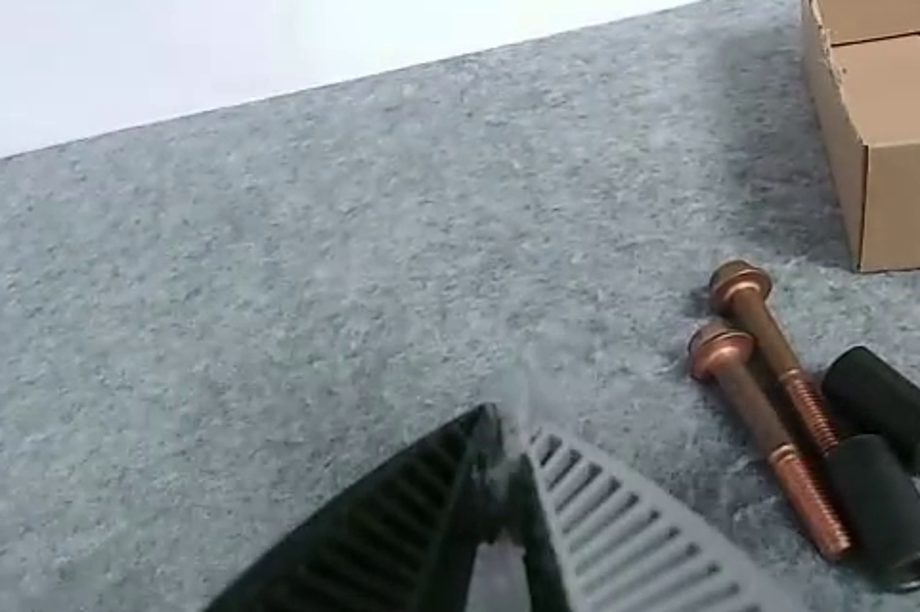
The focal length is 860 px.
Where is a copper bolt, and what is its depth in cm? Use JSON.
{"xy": [720, 350], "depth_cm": 24.3}
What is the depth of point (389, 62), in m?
0.447
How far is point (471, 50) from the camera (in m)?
0.446
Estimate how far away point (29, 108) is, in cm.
45.0
